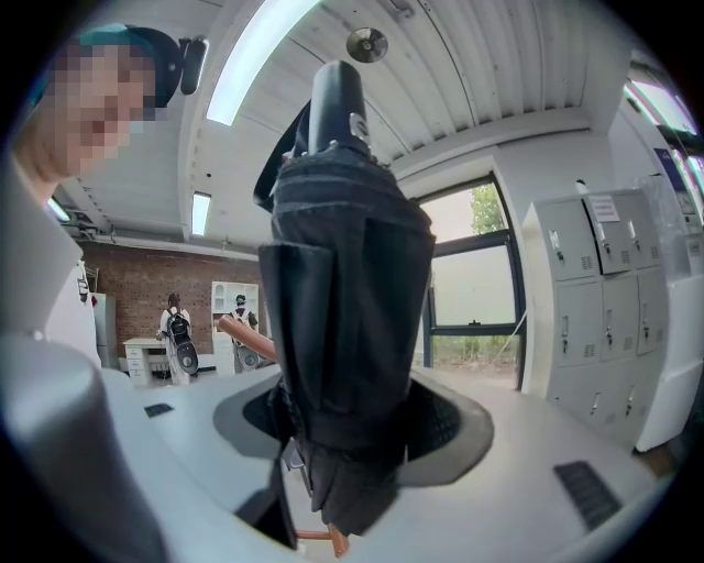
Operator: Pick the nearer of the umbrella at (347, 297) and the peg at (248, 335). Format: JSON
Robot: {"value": "umbrella"}
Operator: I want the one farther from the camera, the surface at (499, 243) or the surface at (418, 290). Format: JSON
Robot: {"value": "surface at (499, 243)"}
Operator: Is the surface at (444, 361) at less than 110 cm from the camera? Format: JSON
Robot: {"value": false}
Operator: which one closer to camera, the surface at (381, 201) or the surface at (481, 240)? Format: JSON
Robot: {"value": "surface at (381, 201)"}
